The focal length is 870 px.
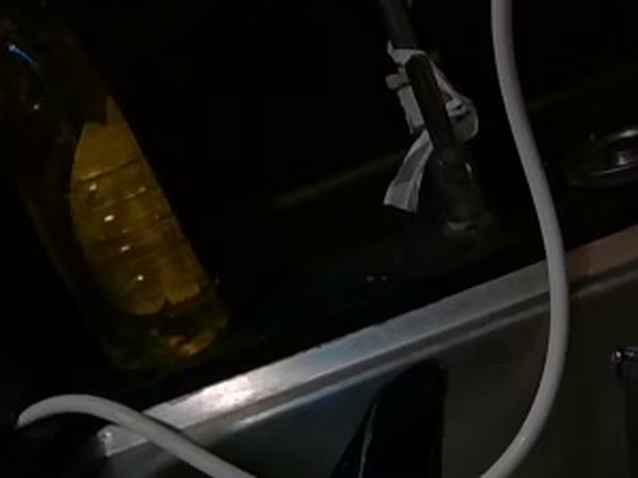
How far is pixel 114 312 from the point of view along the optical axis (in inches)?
21.66

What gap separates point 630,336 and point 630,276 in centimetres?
3.4

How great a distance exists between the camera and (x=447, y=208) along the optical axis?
20.07 inches

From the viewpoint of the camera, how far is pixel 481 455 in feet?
1.62

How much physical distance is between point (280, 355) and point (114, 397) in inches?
4.00

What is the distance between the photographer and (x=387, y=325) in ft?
1.62

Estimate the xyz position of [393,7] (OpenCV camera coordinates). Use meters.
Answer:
(0.042, -0.129, 0.481)

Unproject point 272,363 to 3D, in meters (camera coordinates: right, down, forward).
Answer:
(-0.026, 0.072, 0.507)

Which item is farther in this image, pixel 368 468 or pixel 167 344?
pixel 167 344

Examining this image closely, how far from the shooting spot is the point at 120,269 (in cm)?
54.0

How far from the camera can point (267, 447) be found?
0.50 meters

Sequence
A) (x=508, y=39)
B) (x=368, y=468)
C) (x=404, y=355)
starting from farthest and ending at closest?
(x=404, y=355) > (x=508, y=39) > (x=368, y=468)

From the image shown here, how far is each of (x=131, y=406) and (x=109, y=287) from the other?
0.07 m

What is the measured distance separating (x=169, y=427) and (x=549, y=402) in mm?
215

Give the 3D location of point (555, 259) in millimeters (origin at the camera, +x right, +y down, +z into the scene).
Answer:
(129, 11, 458)

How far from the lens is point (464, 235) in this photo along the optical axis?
51.9cm

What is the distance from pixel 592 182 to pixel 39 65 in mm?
315

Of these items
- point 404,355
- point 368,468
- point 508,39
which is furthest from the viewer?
point 404,355

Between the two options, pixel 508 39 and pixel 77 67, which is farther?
pixel 77 67

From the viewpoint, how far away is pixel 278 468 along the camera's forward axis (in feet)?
1.65

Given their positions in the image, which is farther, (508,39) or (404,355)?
(404,355)

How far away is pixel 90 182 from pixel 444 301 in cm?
21.4

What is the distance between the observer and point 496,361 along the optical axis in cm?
47.9
